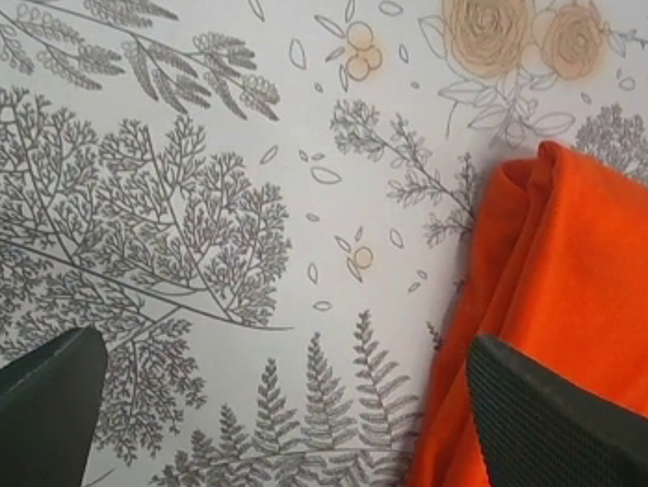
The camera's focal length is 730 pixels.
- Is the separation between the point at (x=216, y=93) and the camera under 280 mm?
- Yes.
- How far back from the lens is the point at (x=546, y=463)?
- 103 mm.
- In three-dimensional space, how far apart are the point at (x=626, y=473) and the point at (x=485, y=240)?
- 183 mm.
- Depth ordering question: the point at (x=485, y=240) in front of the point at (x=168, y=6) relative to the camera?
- No.
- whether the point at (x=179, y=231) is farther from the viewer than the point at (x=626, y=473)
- Yes.
